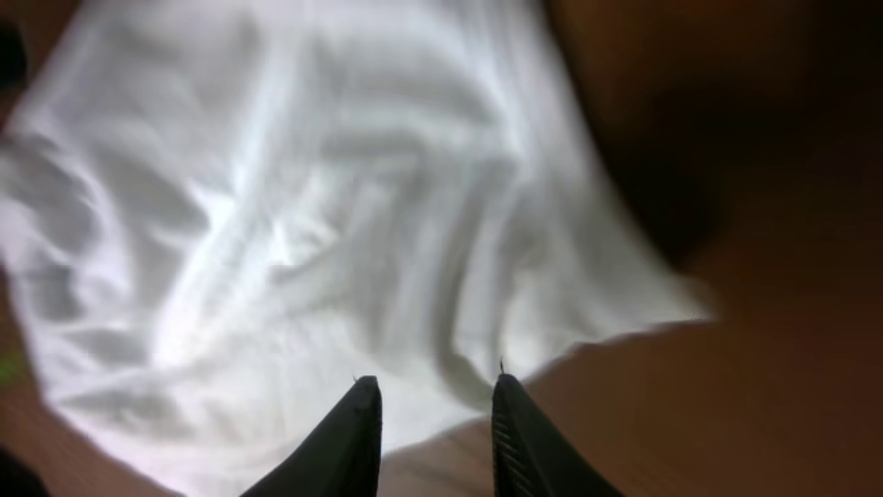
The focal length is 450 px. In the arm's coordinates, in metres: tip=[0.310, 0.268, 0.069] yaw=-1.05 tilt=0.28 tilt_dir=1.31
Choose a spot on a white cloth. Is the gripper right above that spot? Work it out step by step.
White cloth: at (311, 211)
Spot straight below the gripper: (480, 291)
Offset right in the image ≈ -0.068 m
Offset up in the image ≈ 0.028 m
Image right, in the arm's axes = (cos(yaw), sin(yaw)) = (cos(-1.05), sin(-1.05)) = (0.498, -0.867)
Image up, in the arm's axes = (-sin(yaw), cos(yaw)) = (0.867, 0.498)
Move = offset right × image right + offset up × image up = -0.068 × (0.498, -0.867) + 0.028 × (0.867, 0.498) = (-0.010, 0.073) m
Goal = tip + move = (0.310, 0.268) + (-0.010, 0.073) = (0.300, 0.341) m
Length of the move = √((-0.010)² + 0.073²) = 0.074 m
Lined up (within 0.02 m)? 0.074 ≥ 0.02, so no
